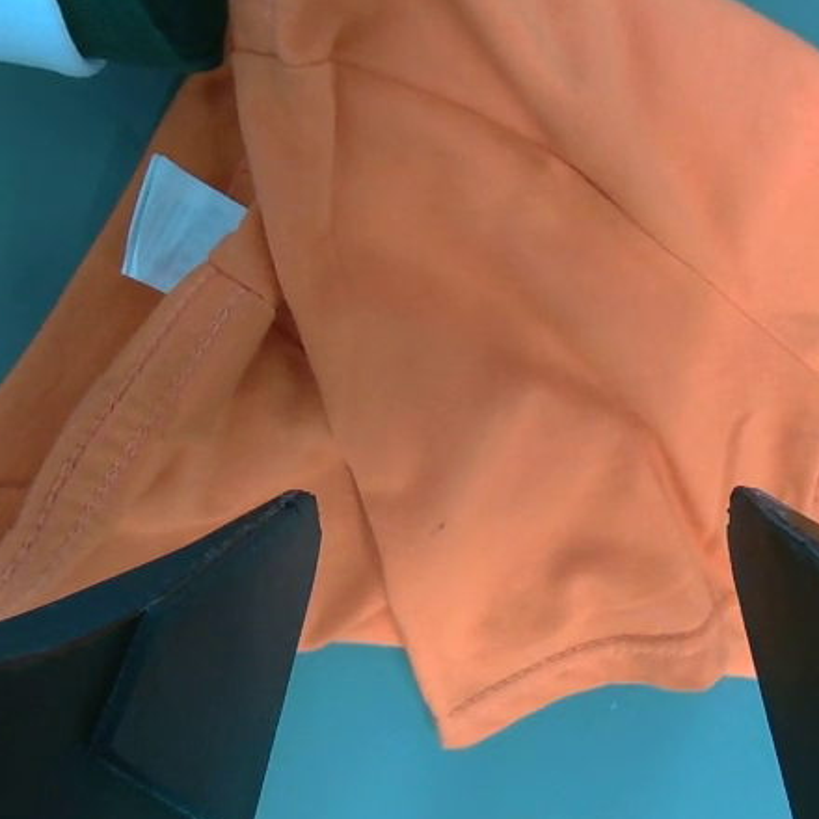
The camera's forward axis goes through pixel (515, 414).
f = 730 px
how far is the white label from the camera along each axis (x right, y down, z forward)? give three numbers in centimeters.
(-7.1, -4.1, 15.3)
